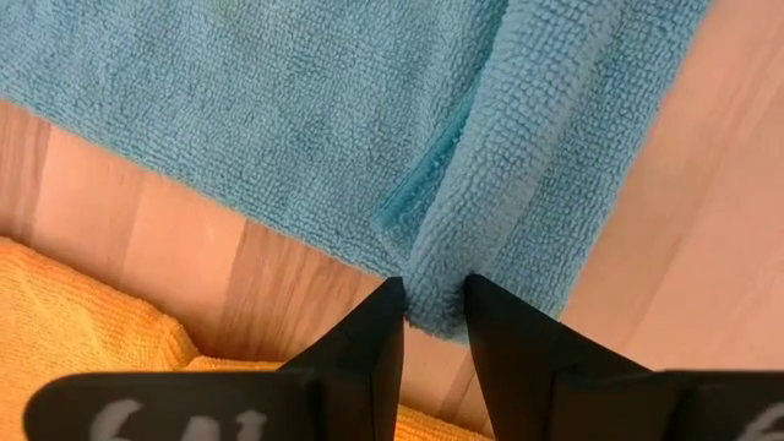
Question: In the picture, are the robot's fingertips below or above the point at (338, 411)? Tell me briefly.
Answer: In the picture, the robot's fingertips are above the point at (338, 411).

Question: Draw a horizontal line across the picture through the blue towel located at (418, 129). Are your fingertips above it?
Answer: No.

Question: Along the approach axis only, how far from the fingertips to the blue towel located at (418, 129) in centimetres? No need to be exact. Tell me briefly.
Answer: 2 centimetres ahead.

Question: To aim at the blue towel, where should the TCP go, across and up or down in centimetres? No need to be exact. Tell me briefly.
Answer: Move 0 centimetres left and 4 centimetres up.

